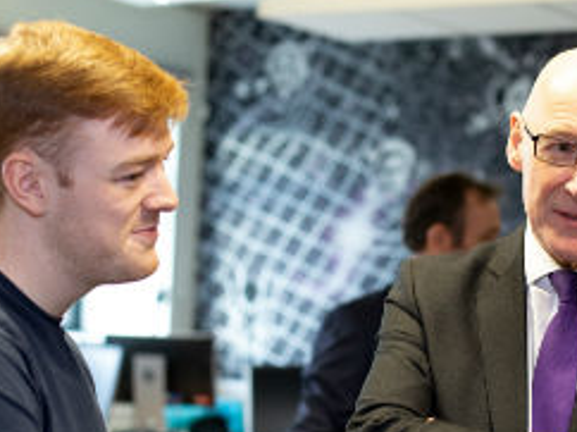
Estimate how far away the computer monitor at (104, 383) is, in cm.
522.3
